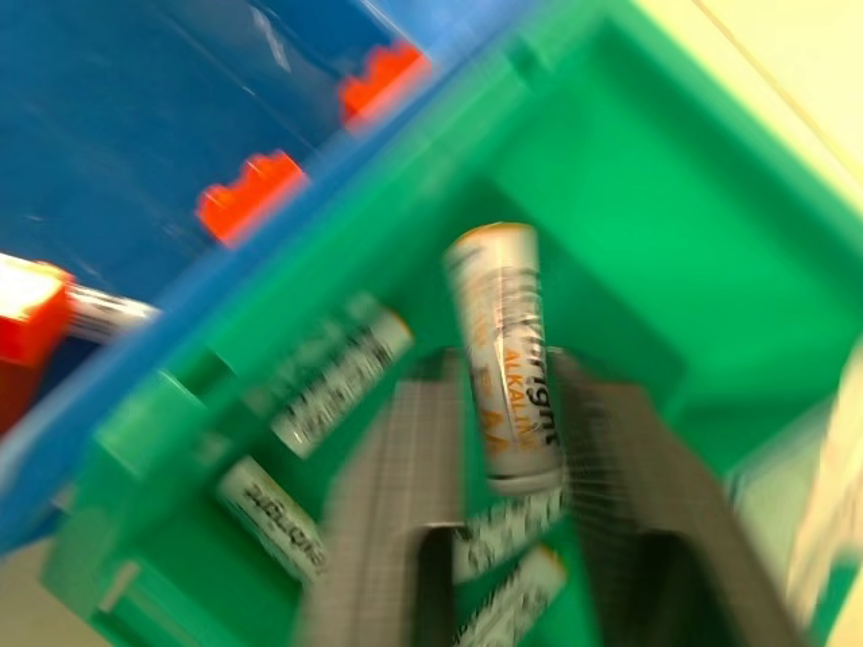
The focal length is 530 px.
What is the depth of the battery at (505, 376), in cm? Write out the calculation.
Physical span: about 4.9 cm
Edge pixels: (488, 225), (519, 493)
Apparent span = sqrt((519 - 488)^2 + (493 - 225)^2) = 270 px
Distance from the camera = focal length * physical span / apparent span = 530 * 4.9 / 270 = 9.6 cm
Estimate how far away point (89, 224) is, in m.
0.16
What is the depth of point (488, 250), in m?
0.10
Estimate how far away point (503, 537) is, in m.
0.15
